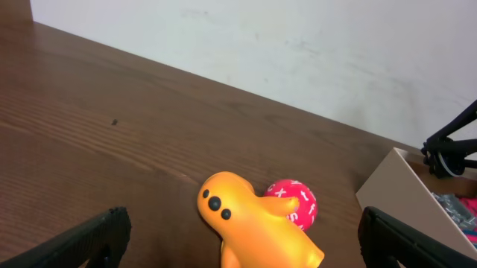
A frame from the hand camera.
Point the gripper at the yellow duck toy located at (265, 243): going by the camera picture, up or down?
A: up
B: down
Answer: B
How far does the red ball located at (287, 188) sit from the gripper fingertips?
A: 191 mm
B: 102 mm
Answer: A
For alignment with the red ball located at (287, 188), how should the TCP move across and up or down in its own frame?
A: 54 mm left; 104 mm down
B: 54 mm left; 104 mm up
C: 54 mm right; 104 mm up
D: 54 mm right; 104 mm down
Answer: D
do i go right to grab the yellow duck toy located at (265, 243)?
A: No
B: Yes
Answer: B
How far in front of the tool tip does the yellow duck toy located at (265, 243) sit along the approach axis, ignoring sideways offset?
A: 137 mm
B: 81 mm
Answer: B
